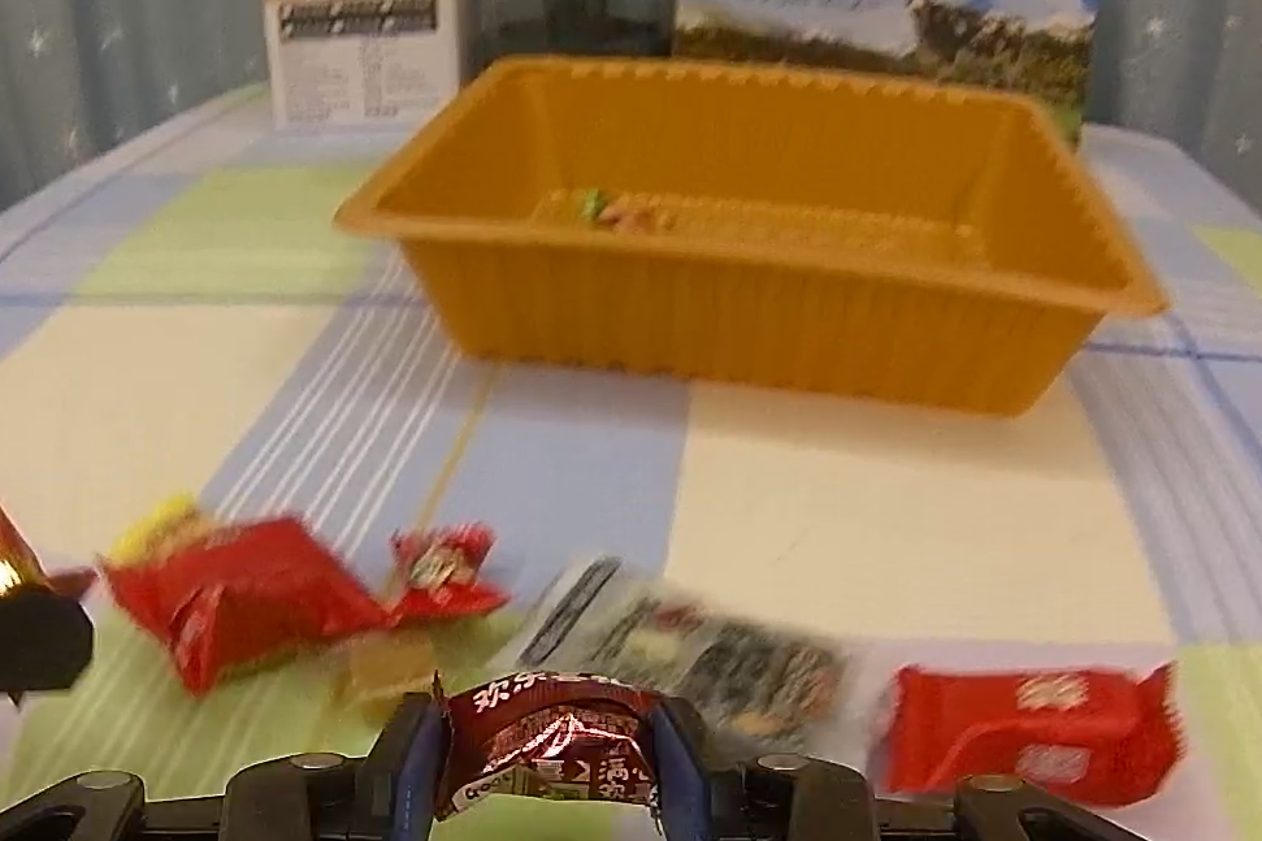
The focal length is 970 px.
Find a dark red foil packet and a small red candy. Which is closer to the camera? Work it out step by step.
Dark red foil packet: at (523, 735), depth ≈ 13.5 cm
Small red candy: at (443, 564), depth ≈ 23.9 cm
Comparison: 13.5 < 23.9
Closer to the camera: dark red foil packet
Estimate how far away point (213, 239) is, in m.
0.470
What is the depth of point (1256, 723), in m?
0.197
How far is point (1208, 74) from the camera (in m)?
0.655
